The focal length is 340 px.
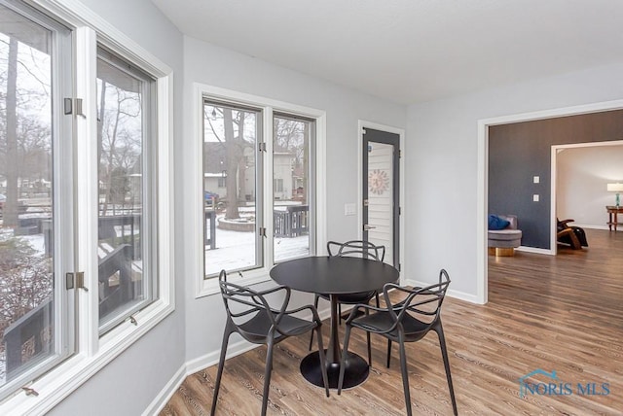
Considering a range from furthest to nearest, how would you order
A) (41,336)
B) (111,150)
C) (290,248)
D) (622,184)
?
1. (622,184)
2. (290,248)
3. (111,150)
4. (41,336)

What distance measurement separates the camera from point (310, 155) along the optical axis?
3363mm

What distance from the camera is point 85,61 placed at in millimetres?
1497

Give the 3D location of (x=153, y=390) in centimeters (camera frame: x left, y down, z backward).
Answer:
(94, 108, -201)

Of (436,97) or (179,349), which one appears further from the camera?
(436,97)

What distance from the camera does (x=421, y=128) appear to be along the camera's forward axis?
4.38 m

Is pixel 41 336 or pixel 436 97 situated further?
pixel 436 97

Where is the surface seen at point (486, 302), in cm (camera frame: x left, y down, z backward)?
(-203, 110, -393)

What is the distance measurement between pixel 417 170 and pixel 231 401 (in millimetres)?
3428

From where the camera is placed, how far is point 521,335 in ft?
10.0

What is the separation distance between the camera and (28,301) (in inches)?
52.0

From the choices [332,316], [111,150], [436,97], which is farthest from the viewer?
[436,97]

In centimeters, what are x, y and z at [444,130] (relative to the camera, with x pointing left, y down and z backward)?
(-164, -95, -416)

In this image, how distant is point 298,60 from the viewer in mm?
2902

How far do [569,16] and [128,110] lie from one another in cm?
280

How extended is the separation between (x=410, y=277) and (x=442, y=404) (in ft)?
8.26

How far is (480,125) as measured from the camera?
3.83m

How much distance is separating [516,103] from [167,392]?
13.4 ft

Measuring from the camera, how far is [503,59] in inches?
114

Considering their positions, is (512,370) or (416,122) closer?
(512,370)

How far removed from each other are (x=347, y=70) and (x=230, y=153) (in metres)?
1.36

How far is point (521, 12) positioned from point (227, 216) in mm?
2470

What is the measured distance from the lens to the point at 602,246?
739cm
